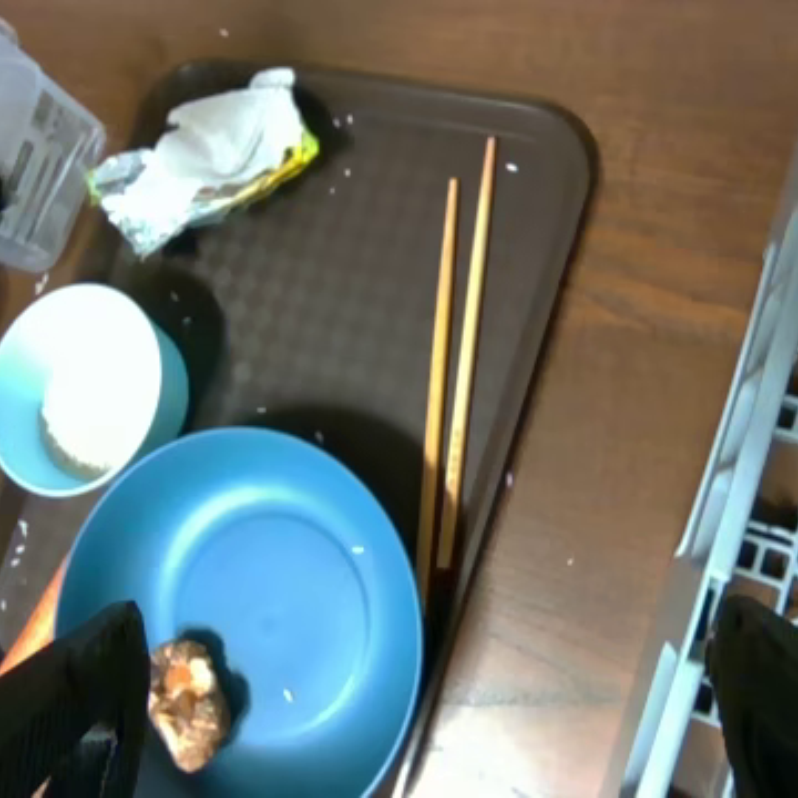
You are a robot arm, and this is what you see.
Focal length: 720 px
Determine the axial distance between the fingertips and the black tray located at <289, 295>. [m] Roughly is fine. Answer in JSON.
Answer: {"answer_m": 0.34}
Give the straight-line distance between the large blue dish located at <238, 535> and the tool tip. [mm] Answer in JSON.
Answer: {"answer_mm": 330}
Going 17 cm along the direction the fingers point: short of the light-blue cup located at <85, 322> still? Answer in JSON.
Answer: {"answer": true}
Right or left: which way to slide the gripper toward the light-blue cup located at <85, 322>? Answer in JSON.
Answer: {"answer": "left"}
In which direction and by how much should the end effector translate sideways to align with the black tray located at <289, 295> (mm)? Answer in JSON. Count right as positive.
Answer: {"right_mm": -89}
